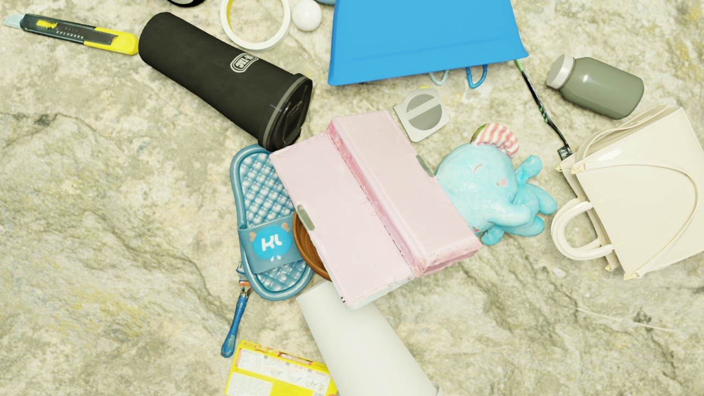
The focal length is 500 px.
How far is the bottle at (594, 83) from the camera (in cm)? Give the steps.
Opposite edges: (551, 66), (638, 103)
Actual size parallel to the image plane ≈ 12.3 cm
Apparent size = sqrt((638 - 551)^2 + (103 - 66)^2) = 95 px
Depth = focal length * actual size / apparent size = 500 * 12.3 / 95 = 64.7 cm
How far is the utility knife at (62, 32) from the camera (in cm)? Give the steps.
Opposite edges: (5, 18), (138, 45)
Actual size parallel to the image plane ≈ 18.3 cm
Apparent size = sqrt((138 - 5)^2 + (45 - 18)^2) = 136 px
Depth = focal length * actual size / apparent size = 500 * 18.3 / 136 = 67.3 cm
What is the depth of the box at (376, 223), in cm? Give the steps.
Opposite edges: (335, 117), (419, 277)
Actual size parallel to the image plane ≈ 21.4 cm
Apparent size = sqrt((419 - 335)^2 + (277 - 117)^2) = 181 px
Depth = focal length * actual size / apparent size = 500 * 21.4 / 181 = 59.1 cm
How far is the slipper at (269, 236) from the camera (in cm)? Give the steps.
Opposite edges: (242, 148), (286, 299)
Actual size parallel to the image plane ≈ 21.0 cm
Apparent size = sqrt((286 - 242)^2 + (299 - 148)^2) = 157 px
Depth = focal length * actual size / apparent size = 500 * 21.0 / 157 = 66.9 cm
